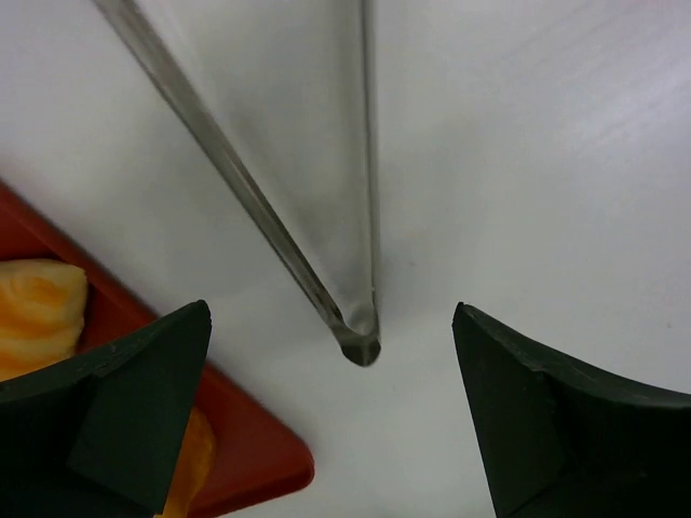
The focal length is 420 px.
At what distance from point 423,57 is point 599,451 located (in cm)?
14.6

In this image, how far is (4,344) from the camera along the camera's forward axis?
20.5 centimetres

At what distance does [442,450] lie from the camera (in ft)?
0.963

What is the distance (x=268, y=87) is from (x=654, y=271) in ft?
0.652

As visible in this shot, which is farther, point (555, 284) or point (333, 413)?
point (333, 413)

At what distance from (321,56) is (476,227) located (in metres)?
0.101

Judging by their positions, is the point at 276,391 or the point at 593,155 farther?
the point at 276,391

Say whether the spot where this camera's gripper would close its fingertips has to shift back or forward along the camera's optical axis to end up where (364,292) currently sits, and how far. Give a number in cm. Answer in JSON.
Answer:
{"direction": "forward", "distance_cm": 7.6}

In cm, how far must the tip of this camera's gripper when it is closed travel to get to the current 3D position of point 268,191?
7.7

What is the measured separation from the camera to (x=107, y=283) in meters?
0.229

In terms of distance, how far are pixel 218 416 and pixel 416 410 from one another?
0.135 m

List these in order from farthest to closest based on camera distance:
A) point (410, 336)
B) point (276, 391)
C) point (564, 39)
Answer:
point (276, 391) > point (410, 336) > point (564, 39)

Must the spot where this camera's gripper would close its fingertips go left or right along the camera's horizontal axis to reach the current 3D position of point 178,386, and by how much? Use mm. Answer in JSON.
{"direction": "left", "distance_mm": 43}

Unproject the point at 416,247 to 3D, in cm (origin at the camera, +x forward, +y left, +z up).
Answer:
(20.8, -3.3, 0.6)

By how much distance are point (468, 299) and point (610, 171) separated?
8.8 centimetres

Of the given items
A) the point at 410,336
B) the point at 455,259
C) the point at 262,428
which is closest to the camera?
the point at 455,259

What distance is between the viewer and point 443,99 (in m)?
0.169

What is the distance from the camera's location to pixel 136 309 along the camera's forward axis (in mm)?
240

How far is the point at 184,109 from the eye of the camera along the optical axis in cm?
18.1

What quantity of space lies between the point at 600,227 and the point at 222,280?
190 millimetres

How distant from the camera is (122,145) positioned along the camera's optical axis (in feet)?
0.630

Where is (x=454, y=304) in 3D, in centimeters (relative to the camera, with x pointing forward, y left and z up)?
(22.5, -5.5, -2.4)

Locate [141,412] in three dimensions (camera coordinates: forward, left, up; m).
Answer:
(0.101, 0.050, -0.037)

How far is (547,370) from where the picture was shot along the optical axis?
0.084 meters

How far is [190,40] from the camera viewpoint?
0.166 m

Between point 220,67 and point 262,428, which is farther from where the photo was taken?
point 262,428

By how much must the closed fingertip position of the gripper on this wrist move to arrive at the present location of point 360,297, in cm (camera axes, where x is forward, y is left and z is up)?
(7.8, -1.2, -0.2)
